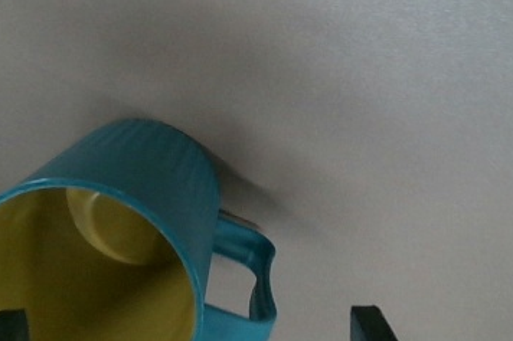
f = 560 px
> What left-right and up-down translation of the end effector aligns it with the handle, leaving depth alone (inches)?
right 0.5, then down 0.9
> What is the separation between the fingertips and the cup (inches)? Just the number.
4.5
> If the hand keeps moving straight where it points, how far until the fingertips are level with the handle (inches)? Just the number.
1.2
